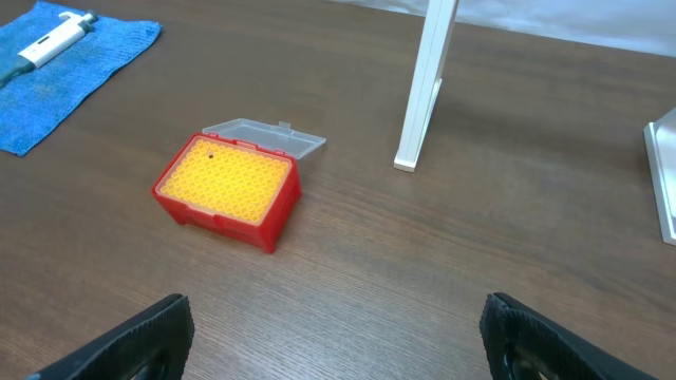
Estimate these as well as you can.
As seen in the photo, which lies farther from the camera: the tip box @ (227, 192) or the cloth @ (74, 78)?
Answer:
the cloth
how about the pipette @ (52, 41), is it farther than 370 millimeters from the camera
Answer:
yes
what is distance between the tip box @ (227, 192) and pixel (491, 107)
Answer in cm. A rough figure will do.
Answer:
36 centimeters
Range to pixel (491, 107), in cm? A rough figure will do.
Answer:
46 centimeters
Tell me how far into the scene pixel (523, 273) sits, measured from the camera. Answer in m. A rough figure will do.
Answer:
0.33 meters
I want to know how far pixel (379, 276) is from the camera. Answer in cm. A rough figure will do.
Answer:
34 centimeters
